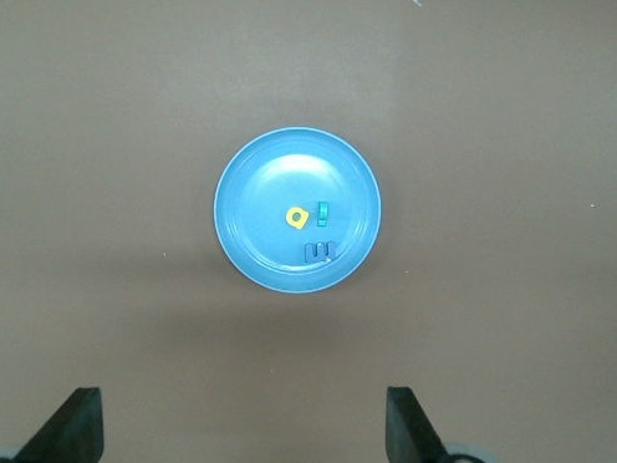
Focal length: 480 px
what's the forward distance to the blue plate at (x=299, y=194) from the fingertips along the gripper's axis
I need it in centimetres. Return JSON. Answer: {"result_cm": 42.9}
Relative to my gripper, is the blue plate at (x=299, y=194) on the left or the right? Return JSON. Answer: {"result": "right"}
